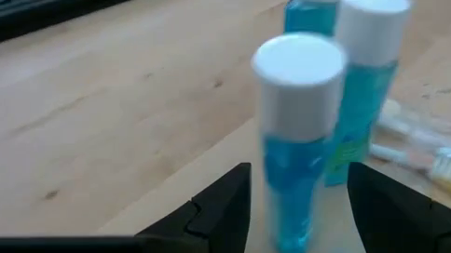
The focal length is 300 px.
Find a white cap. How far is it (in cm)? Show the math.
Location: (300, 60)
Endpoints: (299, 33), (299, 140)
Size in pixels = 140 − 33 = 107 px
True size ≈ 2.6 cm
Depth = focal length × true size ÷ size in pixels = 300 × 2.6 ÷ 107 = 7.3 cm
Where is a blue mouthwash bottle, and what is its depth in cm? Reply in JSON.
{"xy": [310, 9], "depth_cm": 14.4}
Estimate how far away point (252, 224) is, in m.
0.137
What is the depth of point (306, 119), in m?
0.068
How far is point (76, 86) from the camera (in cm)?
20.2
